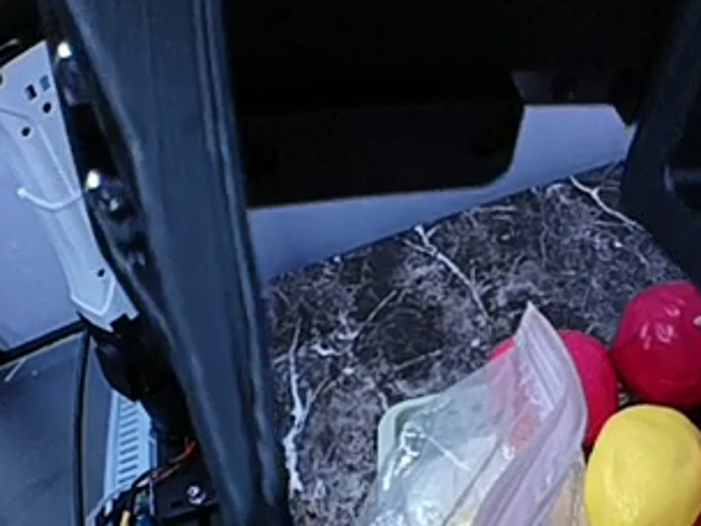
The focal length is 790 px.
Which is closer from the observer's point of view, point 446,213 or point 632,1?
point 632,1

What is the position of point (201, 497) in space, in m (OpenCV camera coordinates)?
(-0.113, 0.169, 0.561)

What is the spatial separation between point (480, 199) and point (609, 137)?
0.483ft

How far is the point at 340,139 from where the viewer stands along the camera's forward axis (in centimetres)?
12.6

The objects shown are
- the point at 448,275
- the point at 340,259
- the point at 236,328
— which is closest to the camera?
the point at 236,328

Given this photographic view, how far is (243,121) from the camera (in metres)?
0.12

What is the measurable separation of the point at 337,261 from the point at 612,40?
0.65 meters

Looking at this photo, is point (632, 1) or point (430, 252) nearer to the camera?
point (632, 1)

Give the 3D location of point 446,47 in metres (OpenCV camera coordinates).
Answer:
(0.014, -0.034, 0.122)

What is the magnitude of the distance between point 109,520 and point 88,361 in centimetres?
21.7

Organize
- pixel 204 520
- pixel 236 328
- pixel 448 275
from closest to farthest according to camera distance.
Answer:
pixel 236 328 → pixel 204 520 → pixel 448 275

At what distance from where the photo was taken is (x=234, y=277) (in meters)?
0.07

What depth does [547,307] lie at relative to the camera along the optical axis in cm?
62.9

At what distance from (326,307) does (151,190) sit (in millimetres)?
647

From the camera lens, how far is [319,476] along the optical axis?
558mm

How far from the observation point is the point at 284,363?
669 millimetres

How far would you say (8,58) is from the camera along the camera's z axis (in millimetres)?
409

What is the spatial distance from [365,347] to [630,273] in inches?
9.07

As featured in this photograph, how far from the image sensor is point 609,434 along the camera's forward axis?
36.1 cm

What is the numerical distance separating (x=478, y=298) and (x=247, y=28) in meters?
0.56

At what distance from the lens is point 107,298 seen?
50.8cm

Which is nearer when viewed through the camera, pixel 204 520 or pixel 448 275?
pixel 204 520

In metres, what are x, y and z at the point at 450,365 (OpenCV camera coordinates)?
(0.078, 0.080, 0.606)
